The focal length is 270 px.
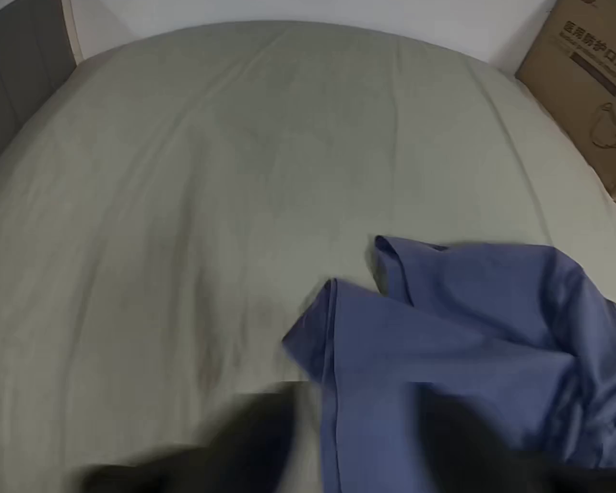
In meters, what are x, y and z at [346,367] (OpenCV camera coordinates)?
(0.023, 0.079, 0.163)

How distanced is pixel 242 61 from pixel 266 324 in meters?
0.473

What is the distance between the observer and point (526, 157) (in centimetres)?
34.7

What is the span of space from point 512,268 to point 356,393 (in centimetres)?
18.8

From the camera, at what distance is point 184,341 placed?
187 millimetres

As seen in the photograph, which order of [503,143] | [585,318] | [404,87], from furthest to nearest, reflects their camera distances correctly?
[404,87]
[503,143]
[585,318]

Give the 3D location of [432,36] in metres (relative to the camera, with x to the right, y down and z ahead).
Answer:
(0.347, -0.676, 0.632)

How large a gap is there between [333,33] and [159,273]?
26.33 inches

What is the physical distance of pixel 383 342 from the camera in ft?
0.573

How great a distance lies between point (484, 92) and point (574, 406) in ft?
2.084

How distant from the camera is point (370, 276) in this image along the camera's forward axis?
0.219 meters

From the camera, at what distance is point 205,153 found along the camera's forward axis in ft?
0.950

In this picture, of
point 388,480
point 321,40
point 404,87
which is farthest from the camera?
point 321,40

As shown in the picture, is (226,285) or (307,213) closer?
(226,285)

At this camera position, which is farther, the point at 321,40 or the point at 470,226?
the point at 321,40

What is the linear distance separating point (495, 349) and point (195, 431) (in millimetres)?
222

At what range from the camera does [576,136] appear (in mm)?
457

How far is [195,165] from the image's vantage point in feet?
0.917

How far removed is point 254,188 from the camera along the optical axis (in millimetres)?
263

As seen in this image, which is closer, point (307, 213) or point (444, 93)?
point (307, 213)

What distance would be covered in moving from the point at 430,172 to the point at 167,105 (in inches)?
15.10

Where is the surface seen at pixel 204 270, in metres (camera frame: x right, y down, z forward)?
(-0.086, 0.018, 0.217)

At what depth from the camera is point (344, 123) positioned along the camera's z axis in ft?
1.082
